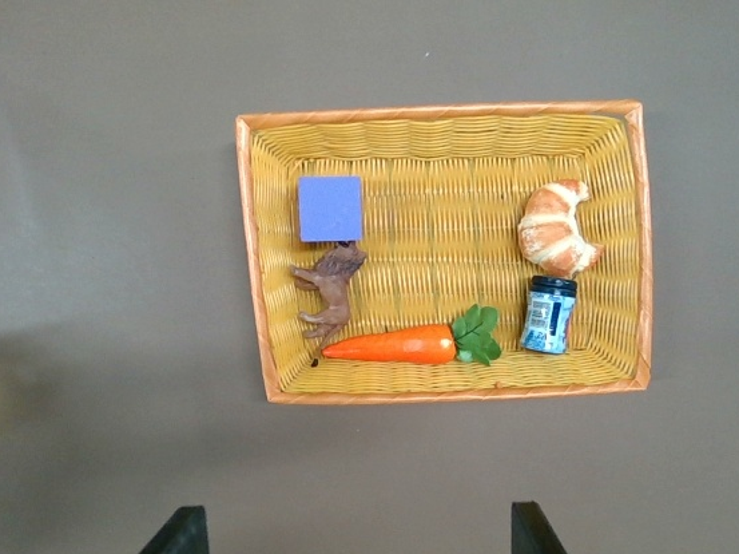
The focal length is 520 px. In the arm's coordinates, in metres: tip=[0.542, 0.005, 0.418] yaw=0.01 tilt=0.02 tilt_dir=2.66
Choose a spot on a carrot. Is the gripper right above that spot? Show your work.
Carrot: at (393, 348)
Where the gripper would land: (389, 339)
Gap right in the picture ≈ 0.005 m
Gap up in the picture ≈ -0.009 m
Picture right, in the arm's axes = (cos(yaw), sin(yaw)) = (cos(0.01), sin(0.01)) = (1.000, 0.010)
Picture up, in the arm's axes = (-sin(yaw), cos(yaw)) = (-0.010, 1.000)
Move = gap right · picture right + gap up · picture up = 0.005 · (1.000, 0.010) + (-0.009) · (-0.010, 1.000) = (0.005, -0.009) m
Target = tip + move = (0.542, 0.005) + (0.005, -0.009) = (0.547, -0.004) m
Distance to move = √(0.005² + (-0.009)²) = 0.010 m
Lined up (within 0.02 m)? 0.010 < 0.02, so yes
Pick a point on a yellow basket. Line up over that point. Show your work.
Yellow basket: at (253, 268)
Where the gripper would land: (389, 339)
Gap right in the picture ≈ -0.127 m
Gap up in the picture ≈ 0.078 m
Picture right, in the arm's axes = (cos(yaw), sin(yaw)) = (cos(0.01), sin(0.01)) = (1.000, 0.010)
Picture up, in the arm's axes = (-sin(yaw), cos(yaw)) = (-0.010, 1.000)
Move = gap right · picture right + gap up · picture up = -0.127 · (1.000, 0.010) + 0.078 · (-0.010, 1.000) = (-0.128, 0.077) m
Target = tip + move = (0.542, 0.005) + (-0.128, 0.077) = (0.414, 0.082) m
Distance to move = √((-0.128)² + 0.077²) = 0.149 m
Lined up already (within 0.02 m)? 0.149 ≥ 0.02, so no
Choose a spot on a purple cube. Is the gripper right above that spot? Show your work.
Purple cube: at (330, 209)
Where the gripper would land: (389, 339)
Gap right in the picture ≈ -0.052 m
Gap up in the picture ≈ 0.134 m
Picture right, in the arm's axes = (cos(yaw), sin(yaw)) = (cos(0.01), sin(0.01)) = (1.000, 0.010)
Picture up, in the arm's axes = (-sin(yaw), cos(yaw)) = (-0.010, 1.000)
Move = gap right · picture right + gap up · picture up = -0.052 · (1.000, 0.010) + 0.134 · (-0.010, 1.000) = (-0.053, 0.133) m
Target = tip + move = (0.542, 0.005) + (-0.053, 0.133) = (0.489, 0.138) m
Distance to move = √((-0.053)² + 0.133²) = 0.143 m
Lined up (within 0.02 m)? 0.143 ≥ 0.02, so no
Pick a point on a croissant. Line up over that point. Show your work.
Croissant: at (557, 232)
Where the gripper would land: (389, 339)
Gap right in the picture ≈ 0.173 m
Gap up in the picture ≈ 0.109 m
Picture right, in the arm's axes = (cos(yaw), sin(yaw)) = (cos(0.01), sin(0.01)) = (1.000, 0.010)
Picture up, in the arm's axes = (-sin(yaw), cos(yaw)) = (-0.010, 1.000)
Move = gap right · picture right + gap up · picture up = 0.173 · (1.000, 0.010) + 0.109 · (-0.010, 1.000) = (0.172, 0.111) m
Target = tip + move = (0.542, 0.005) + (0.172, 0.111) = (0.714, 0.116) m
Distance to move = √(0.172² + 0.111²) = 0.205 m
Lined up already (within 0.02 m)? 0.205 ≥ 0.02, so no
